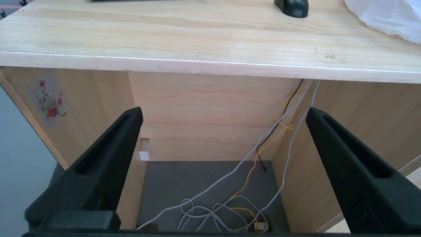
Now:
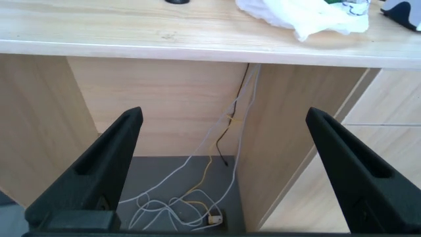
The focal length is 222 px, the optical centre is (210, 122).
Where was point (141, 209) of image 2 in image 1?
[186, 215]
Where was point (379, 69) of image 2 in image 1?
out of view
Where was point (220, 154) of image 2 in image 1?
[258, 159]
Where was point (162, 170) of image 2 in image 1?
[202, 176]
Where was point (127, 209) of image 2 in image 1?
[173, 216]
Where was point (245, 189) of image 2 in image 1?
[290, 195]
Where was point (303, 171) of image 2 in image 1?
hidden
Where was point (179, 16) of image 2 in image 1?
[315, 32]
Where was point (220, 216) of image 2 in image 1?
[266, 223]
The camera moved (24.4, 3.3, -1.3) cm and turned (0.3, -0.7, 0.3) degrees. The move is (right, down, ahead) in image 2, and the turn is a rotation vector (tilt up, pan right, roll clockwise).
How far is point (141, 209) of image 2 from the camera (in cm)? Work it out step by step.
In image 1: (186, 215)
Lens distortion: small
Without the rotation = (186, 215) rotated by (-0.3, 0.7, -0.3) degrees = (189, 216)
Disparity in x = 189 − 141 = 48 px
Pixels from centre = 189 − 210 = -21 px
Depth = (focal length × move right − pixels from centre × move ahead) / disparity = (222 × 24.4 − (-21) × (-1.3)) / 48 = (5416.8 − 27.3) / 48 = 5389.5 / 48 = 112.3 cm
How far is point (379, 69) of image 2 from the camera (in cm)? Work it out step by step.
In image 1: out of view, so can't triangulate
Estimated depth ≈ 36.5 cm
